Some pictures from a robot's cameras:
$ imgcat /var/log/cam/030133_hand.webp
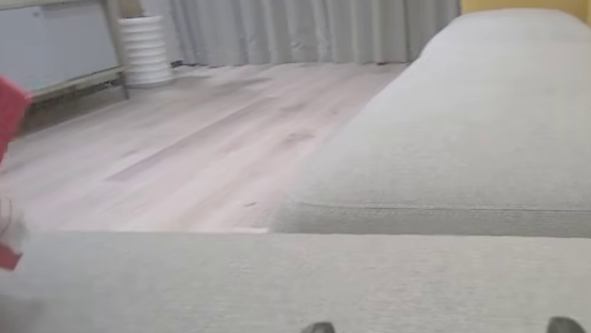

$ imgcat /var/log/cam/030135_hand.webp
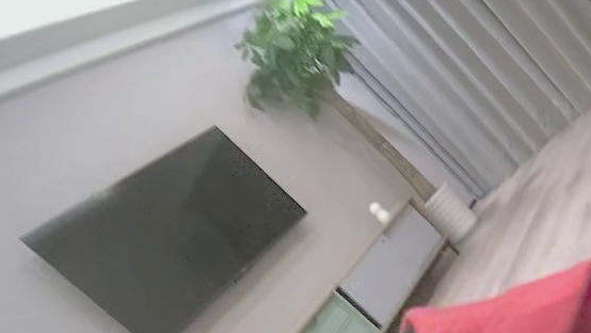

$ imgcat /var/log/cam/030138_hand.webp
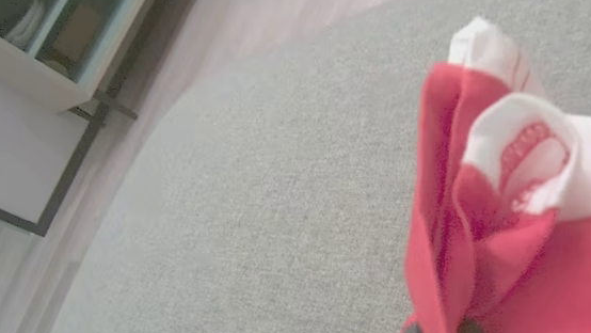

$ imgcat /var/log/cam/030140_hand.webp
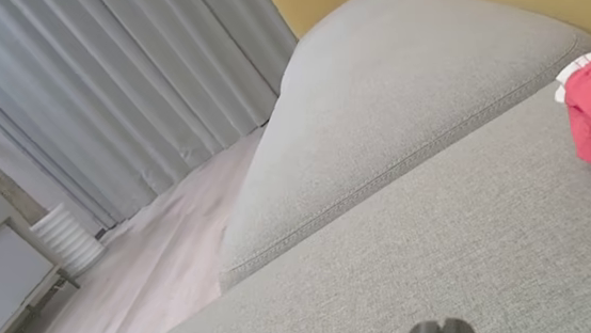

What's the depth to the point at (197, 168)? Around 4.10 metres
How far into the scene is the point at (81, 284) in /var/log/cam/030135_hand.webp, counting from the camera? Around 2.57 metres
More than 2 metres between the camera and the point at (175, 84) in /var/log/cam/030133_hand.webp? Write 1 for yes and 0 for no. 1
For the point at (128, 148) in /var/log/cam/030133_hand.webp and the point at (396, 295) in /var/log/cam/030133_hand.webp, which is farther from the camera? The point at (128, 148) in /var/log/cam/030133_hand.webp
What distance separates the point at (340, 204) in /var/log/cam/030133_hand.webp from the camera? Around 0.55 metres
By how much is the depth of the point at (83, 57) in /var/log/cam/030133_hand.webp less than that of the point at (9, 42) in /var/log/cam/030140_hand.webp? 0.93 metres
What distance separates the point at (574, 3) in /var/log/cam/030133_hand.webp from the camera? Around 2.40 metres
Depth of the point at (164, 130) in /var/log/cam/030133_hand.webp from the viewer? Around 2.47 metres
